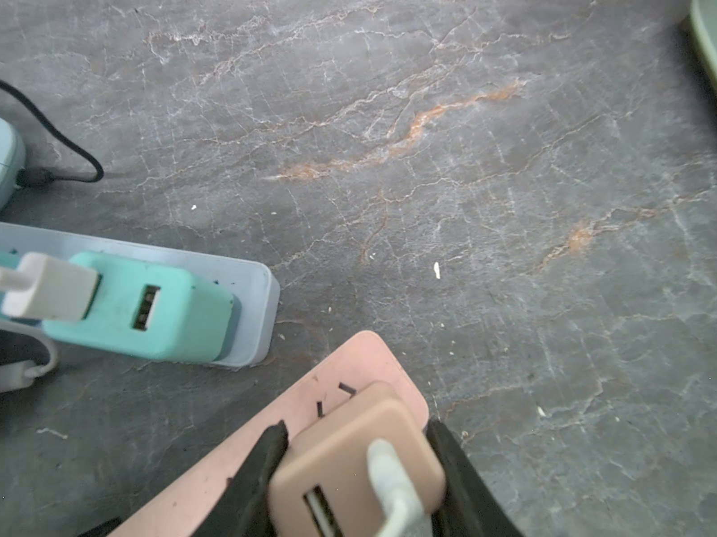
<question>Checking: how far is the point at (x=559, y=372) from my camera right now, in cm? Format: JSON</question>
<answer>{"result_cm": 15.6}</answer>
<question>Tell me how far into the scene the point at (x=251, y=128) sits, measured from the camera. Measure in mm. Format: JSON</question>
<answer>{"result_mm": 188}</answer>
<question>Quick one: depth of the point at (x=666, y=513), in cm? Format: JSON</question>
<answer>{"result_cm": 14.2}</answer>
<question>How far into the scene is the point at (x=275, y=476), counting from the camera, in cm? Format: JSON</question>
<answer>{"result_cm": 6.3}</answer>
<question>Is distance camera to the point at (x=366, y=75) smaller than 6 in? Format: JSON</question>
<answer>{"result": false}</answer>
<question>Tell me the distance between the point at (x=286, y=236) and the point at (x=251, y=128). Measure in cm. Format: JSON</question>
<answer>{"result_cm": 7.2}</answer>
